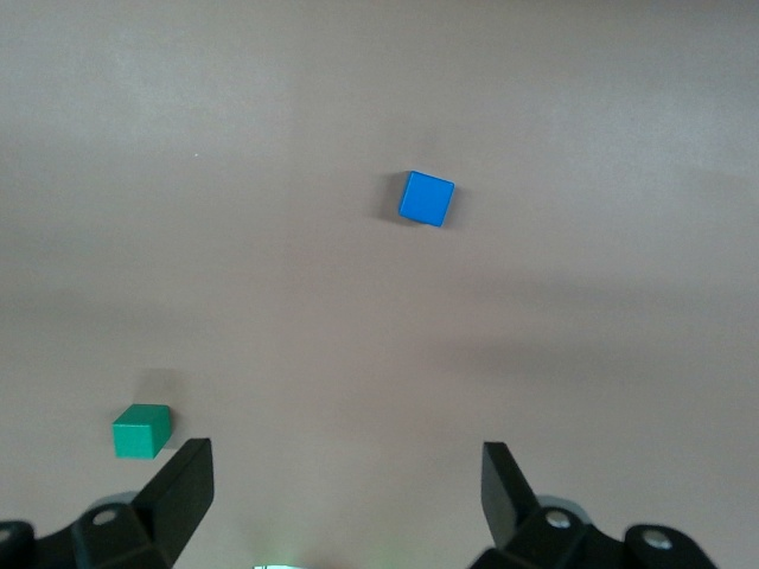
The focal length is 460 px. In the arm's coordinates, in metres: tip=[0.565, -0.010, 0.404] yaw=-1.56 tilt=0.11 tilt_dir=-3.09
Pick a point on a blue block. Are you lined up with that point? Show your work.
Blue block: at (425, 200)
Going straight down, the gripper lands at: (368, 261)
Error right in the image ≈ 0.063 m
Error up in the image ≈ 0.074 m
Image right, in the arm's axes = (cos(yaw), sin(yaw)) = (cos(-1.56), sin(-1.56)) = (0.011, -1.000)
Image up, in the arm's axes = (-sin(yaw), cos(yaw)) = (1.000, 0.011)
Move = error right × image right + error up × image up = 0.063 × (0.011, -1.000) + 0.074 × (1.000, 0.011) = (0.075, -0.062) m
New position = tip + move = (0.565, -0.010) + (0.075, -0.062) = (0.640, -0.072) m
Distance to move = √(0.075² + (-0.062)²) = 0.097 m
Lined up (within 0.02 m)? 0.097 ≥ 0.02, so no
